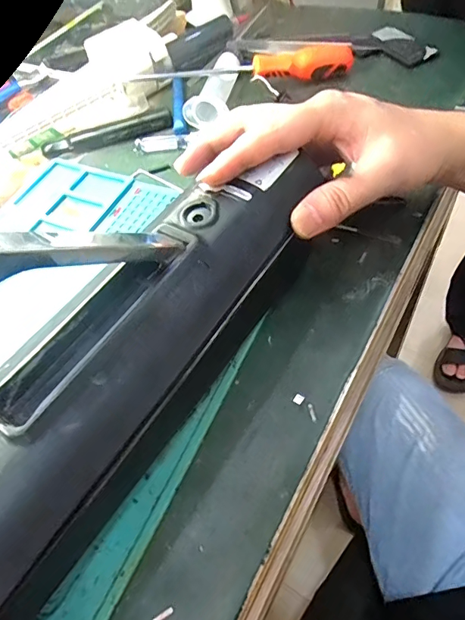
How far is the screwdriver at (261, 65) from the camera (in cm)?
43.6
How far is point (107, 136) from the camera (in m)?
0.413
